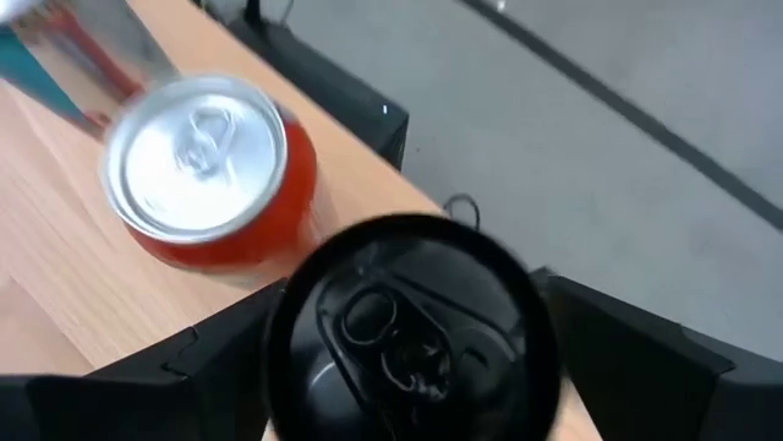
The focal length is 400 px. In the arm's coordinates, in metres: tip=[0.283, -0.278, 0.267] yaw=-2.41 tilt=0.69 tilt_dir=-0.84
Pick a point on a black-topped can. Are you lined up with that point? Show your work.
Black-topped can: pixel (410, 333)
Going straight down, the gripper lands at: (426, 289)
Offset right in the picture ≈ -0.006 m
Offset up in the picture ≈ -0.013 m
Picture right, in the arm's axes = (cos(yaw), sin(yaw)) = (cos(-2.41), sin(-2.41)) = (-0.744, -0.668)
Picture up, in the arm's axes = (-sin(yaw), cos(yaw)) = (0.668, -0.744)
Move = offset right × picture right + offset up × picture up = -0.006 × (-0.744, -0.668) + (-0.013) × (0.668, -0.744) = (-0.004, 0.014) m
Target = tip + move = (0.283, -0.278) + (-0.004, 0.014) = (0.279, -0.264) m
Length of the move = √((-0.004)² + 0.014²) = 0.015 m
Lined up (within 0.02 m)? 0.015 < 0.02, so yes
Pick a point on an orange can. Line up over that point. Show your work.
Orange can: pixel (208, 172)
Going straight down, the gripper lands at: (426, 289)
Offset right in the picture ≈ -0.063 m
Offset up in the picture ≈ 0.034 m
Picture right, in the arm's axes = (cos(yaw), sin(yaw)) = (cos(-2.41), sin(-2.41)) = (-0.744, -0.668)
Picture up, in the arm's axes = (-sin(yaw), cos(yaw)) = (0.668, -0.744)
Move = offset right × picture right + offset up × picture up = -0.063 × (-0.744, -0.668) + 0.034 × (0.668, -0.744) = (0.070, 0.017) m
Target = tip + move = (0.283, -0.278) + (0.070, 0.017) = (0.353, -0.261) m
Length of the move = √(0.070² + 0.017²) = 0.072 m
Lined up before moving (within 0.02 m)? 0.072 ≥ 0.02, so no
